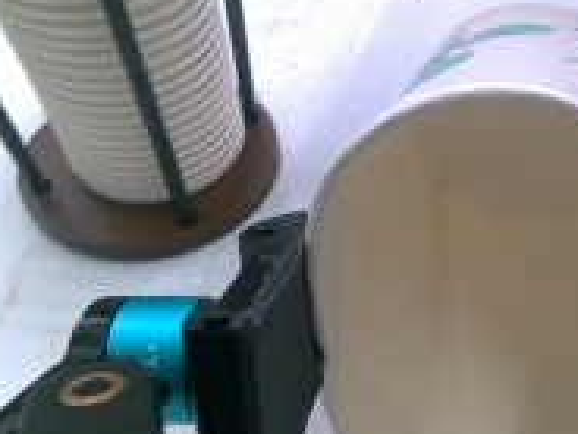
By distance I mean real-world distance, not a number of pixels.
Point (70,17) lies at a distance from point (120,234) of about 8.7 centimeters.
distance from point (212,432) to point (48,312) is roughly 21.4 centimeters
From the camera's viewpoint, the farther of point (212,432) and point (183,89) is point (183,89).
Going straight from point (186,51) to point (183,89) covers 1.5 centimeters.
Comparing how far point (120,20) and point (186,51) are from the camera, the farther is point (186,51).
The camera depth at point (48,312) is 27.7 centimeters.
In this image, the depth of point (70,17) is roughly 23.1 centimeters.
